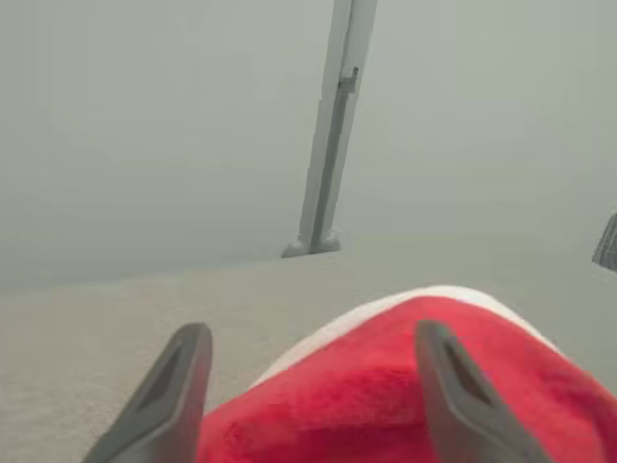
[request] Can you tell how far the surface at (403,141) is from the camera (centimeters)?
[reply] Approx. 89 cm.
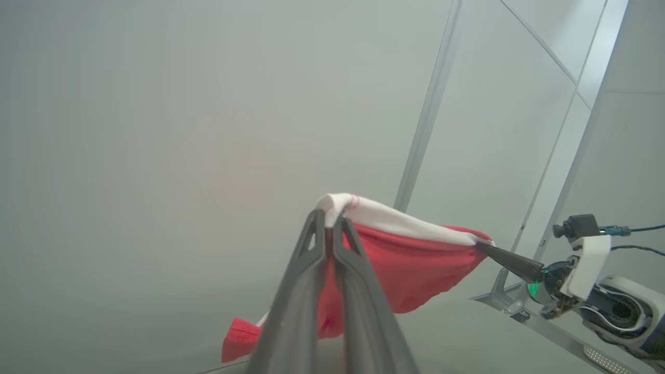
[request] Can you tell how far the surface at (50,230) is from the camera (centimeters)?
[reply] Approx. 37 cm.
